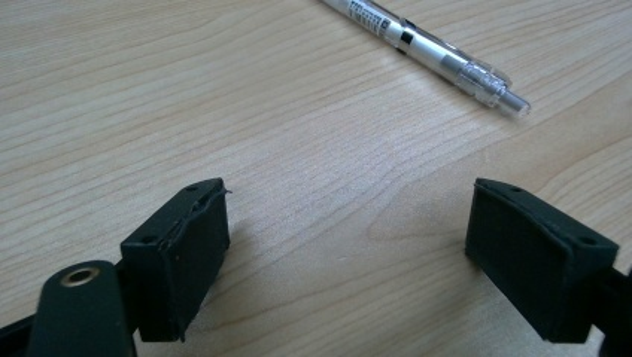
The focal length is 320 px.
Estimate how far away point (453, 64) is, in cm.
13.1
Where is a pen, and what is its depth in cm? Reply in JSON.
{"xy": [425, 48], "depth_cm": 13.6}
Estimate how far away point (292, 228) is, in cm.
10.7
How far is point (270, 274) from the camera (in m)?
0.100
